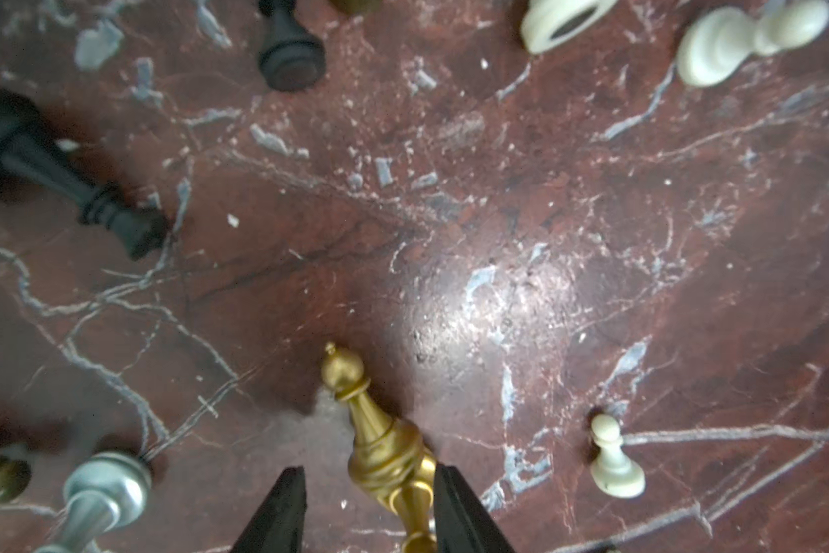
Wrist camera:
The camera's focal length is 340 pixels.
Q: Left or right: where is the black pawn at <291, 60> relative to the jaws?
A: Left, no doubt.
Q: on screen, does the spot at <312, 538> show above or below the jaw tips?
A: The spot at <312, 538> appears below the jaw tips in the shot.
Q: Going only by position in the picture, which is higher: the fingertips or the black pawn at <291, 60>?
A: In the picture, the black pawn at <291, 60> appears higher than the fingertips.
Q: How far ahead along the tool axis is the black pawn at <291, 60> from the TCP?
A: 24 mm ahead.
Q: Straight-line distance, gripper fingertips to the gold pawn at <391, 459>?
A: The fingertips are 9 mm from the gold pawn at <391, 459>.
